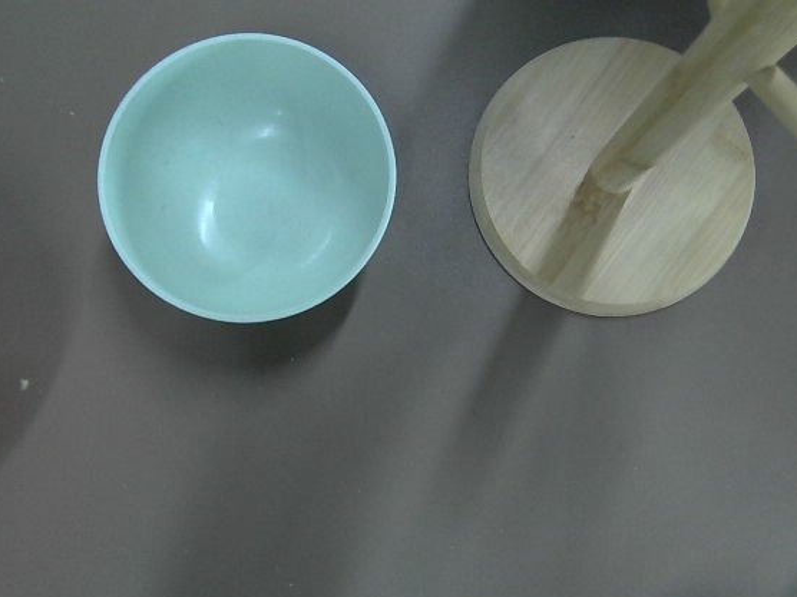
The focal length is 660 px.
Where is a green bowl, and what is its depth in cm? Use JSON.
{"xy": [248, 171], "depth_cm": 34.9}
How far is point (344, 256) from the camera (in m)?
0.318
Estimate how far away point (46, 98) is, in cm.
36.1
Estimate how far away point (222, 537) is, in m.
0.340
